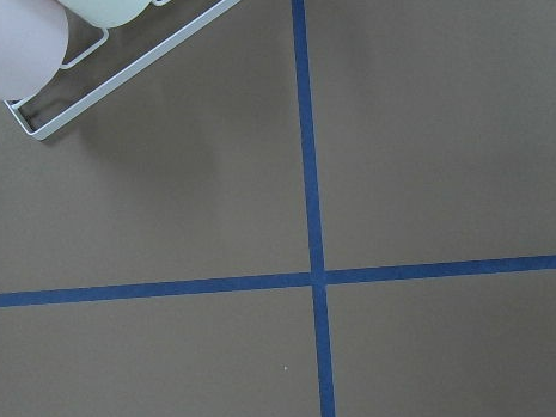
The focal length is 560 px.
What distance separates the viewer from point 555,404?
1.244 ft

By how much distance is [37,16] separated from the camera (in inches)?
12.88

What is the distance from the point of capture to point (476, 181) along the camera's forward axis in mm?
404

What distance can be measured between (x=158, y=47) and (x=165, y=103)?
0.138 feet

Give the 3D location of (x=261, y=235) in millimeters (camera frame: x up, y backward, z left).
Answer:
(-20, -411, 12)

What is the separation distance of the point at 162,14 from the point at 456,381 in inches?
13.86

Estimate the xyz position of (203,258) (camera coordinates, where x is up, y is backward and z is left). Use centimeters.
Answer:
(-3.7, -41.2, 5.5)

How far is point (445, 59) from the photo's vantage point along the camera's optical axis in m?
0.419

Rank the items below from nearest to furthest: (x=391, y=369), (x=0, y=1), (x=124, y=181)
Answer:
(x=0, y=1)
(x=391, y=369)
(x=124, y=181)

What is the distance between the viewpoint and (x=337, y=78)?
423mm

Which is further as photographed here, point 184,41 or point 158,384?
point 184,41

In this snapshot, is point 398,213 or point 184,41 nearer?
point 398,213

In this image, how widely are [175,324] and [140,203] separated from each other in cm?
9.4

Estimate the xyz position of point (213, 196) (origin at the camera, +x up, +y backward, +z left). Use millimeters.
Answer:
(9, -418, 48)

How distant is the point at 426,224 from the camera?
0.403 m

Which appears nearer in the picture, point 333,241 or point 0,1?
point 0,1

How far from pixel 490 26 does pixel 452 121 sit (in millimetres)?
79

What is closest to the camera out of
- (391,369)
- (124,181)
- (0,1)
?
(0,1)

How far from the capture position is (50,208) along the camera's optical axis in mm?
426

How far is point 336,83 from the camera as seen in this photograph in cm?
42.3

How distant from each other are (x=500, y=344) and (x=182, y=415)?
232 millimetres

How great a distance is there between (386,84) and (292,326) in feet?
0.637

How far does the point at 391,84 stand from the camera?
1.377 ft
